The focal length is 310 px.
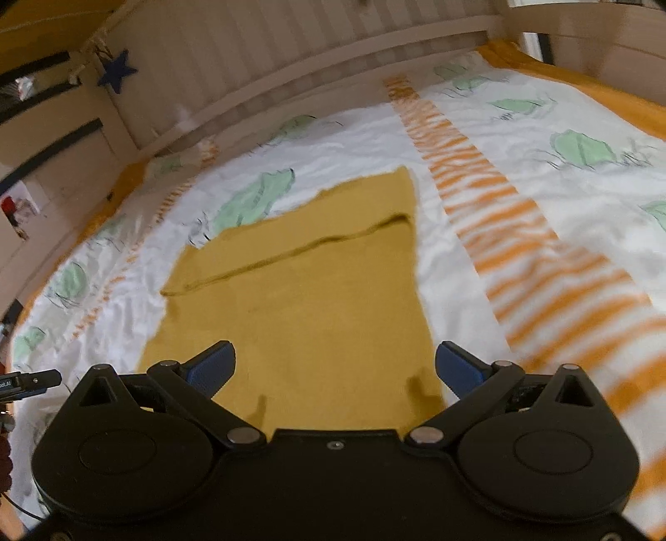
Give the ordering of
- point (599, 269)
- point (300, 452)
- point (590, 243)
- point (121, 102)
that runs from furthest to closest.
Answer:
point (121, 102) > point (590, 243) > point (599, 269) > point (300, 452)

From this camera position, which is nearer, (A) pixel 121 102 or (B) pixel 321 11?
(B) pixel 321 11

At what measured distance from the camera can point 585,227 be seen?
246 millimetres

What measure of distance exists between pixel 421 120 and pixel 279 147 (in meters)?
0.485

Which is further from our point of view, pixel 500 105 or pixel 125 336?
pixel 500 105

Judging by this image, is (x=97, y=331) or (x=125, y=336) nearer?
(x=125, y=336)

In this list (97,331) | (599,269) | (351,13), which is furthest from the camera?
(351,13)

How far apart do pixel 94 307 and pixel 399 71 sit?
136.7cm

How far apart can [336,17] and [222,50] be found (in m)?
0.531

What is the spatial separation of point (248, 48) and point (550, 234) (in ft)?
4.616

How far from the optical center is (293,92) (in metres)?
1.211

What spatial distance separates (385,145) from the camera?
617mm

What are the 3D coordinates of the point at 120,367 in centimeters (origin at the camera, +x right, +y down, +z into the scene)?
(-34.3, 14.8, 38.7)

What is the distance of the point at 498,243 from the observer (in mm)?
271

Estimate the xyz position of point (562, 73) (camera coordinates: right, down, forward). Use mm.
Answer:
(654, -583, 579)

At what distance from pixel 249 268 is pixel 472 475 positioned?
440 millimetres

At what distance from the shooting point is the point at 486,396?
69 mm

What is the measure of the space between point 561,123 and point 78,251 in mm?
1359

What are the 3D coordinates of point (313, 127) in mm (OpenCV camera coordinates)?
(-83, -494, 964)

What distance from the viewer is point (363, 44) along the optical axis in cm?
102.9

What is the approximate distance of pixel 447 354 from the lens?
0.375ft

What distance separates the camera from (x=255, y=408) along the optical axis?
9.80 inches

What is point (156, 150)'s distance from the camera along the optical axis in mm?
1340
